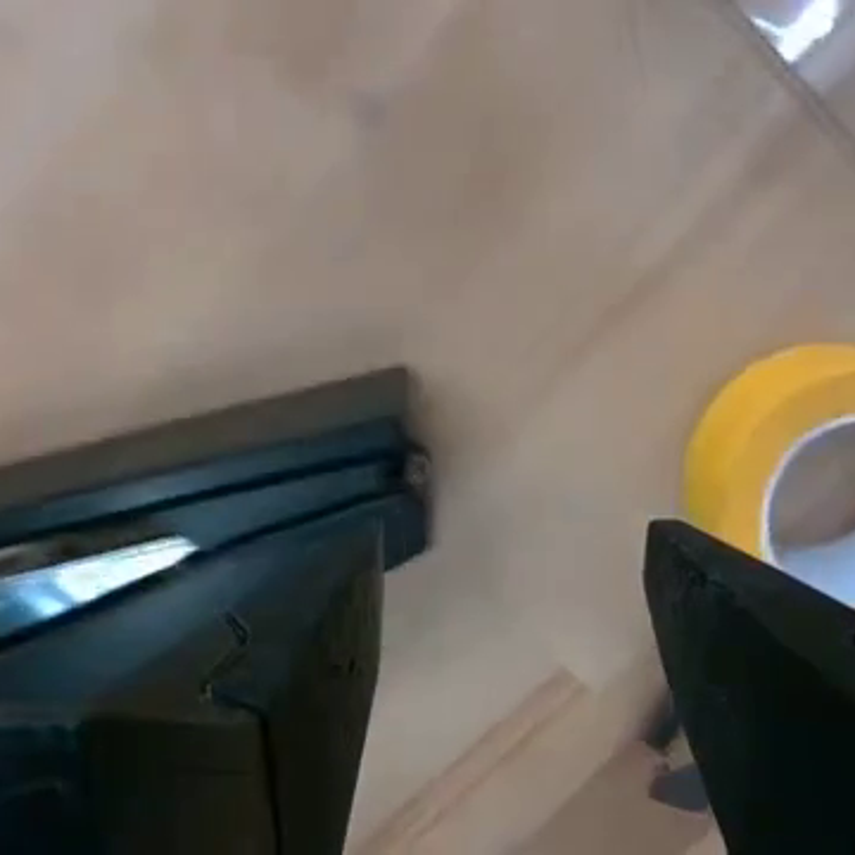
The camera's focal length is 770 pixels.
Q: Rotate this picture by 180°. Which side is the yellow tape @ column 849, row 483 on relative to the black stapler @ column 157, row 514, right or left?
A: left
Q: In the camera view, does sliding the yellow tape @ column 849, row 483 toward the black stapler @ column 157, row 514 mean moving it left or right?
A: left
